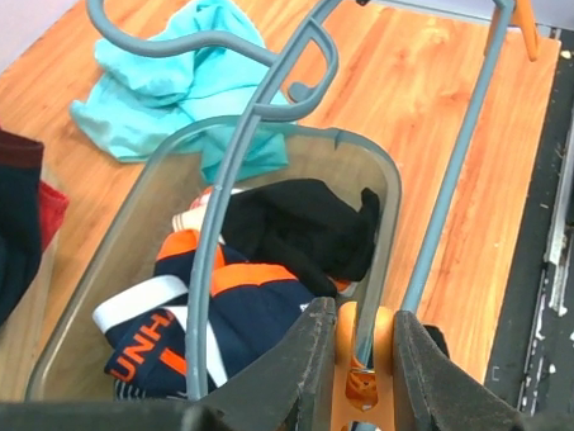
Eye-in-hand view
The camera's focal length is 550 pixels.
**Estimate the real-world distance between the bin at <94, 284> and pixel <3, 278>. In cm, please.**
6.7 cm

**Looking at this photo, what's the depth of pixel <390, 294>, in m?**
0.534 m

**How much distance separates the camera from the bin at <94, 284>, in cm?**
48.9 cm

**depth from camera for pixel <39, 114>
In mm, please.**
747 mm

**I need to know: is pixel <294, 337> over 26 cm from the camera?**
no

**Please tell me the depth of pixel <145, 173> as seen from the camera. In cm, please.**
55.4 cm

